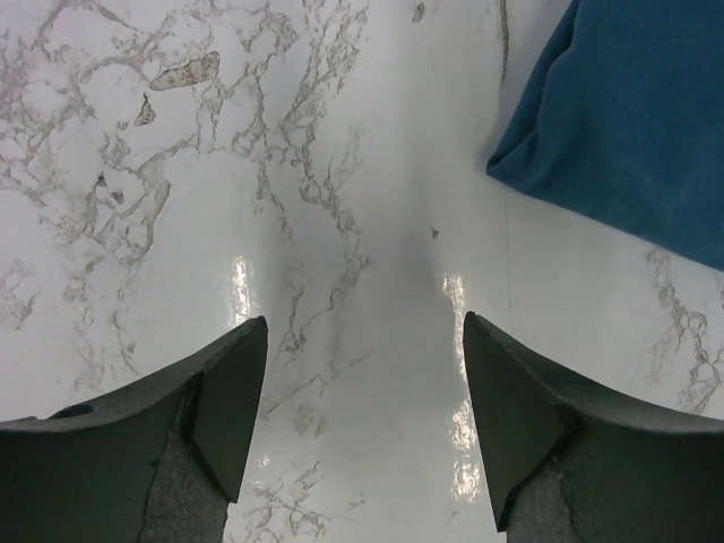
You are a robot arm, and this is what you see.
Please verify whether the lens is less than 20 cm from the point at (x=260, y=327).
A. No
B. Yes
B
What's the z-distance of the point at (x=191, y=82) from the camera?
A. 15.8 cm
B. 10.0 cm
A
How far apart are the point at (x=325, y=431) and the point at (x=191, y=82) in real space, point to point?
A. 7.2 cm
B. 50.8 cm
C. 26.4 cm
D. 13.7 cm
D
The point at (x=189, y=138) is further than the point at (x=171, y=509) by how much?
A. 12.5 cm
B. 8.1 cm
B
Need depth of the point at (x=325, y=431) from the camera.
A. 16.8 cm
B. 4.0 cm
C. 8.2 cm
A
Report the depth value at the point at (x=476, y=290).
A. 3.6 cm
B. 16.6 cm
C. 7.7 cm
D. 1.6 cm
B
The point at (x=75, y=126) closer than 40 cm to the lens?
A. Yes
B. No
A
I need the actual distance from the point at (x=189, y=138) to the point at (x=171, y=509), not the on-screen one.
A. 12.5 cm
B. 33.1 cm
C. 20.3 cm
A
